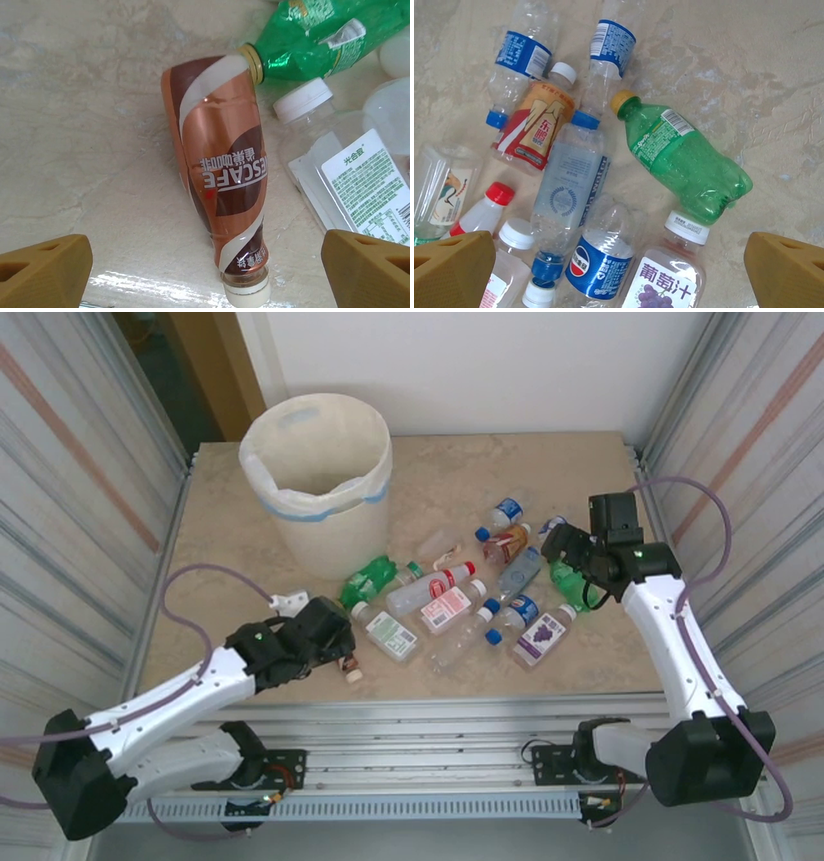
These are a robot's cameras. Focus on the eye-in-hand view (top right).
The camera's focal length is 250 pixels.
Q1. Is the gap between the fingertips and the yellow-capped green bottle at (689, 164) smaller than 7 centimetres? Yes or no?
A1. no

